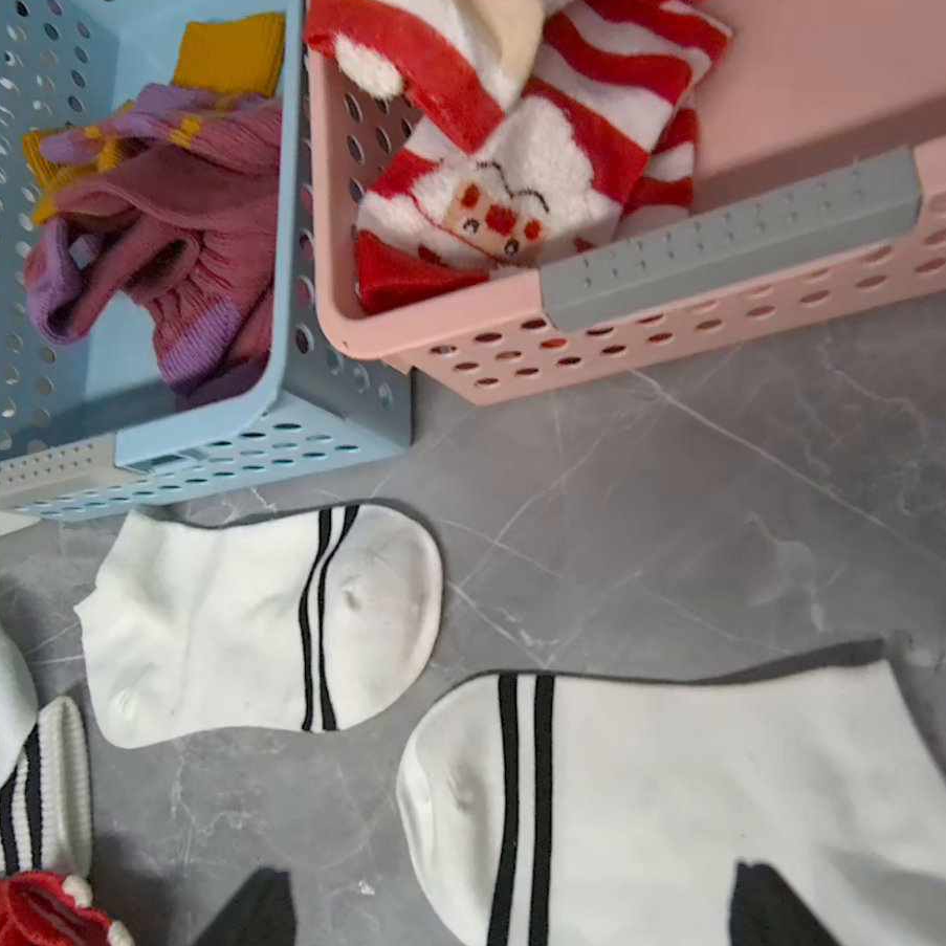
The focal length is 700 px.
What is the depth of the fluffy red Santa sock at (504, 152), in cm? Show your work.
Real span ≈ 11.5 cm
Edge pixels: (359, 209), (702, 75)
Apparent span = √((702 - 359)² + (209 - 75)²) = 368 px
Depth = focal length × real span / apparent span = 700 × 11.5 / 368 = 21.9 cm
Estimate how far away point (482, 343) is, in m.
0.21
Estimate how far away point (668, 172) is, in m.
0.24
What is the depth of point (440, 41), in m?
0.19
